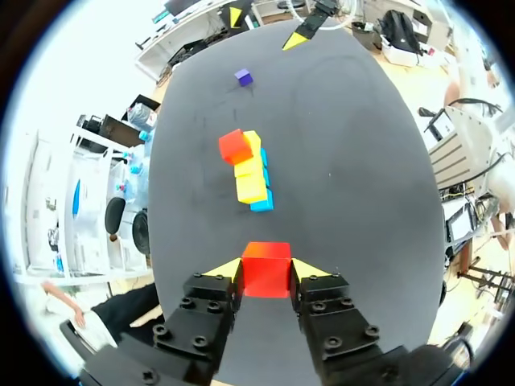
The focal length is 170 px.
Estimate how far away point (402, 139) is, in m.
0.230
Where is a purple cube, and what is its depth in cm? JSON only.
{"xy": [244, 76], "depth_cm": 32.5}
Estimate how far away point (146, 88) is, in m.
1.732
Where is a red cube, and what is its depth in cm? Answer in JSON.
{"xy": [235, 146], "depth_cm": 18.8}
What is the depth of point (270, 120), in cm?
31.4
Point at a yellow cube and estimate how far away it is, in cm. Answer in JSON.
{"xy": [251, 186], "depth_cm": 20.8}
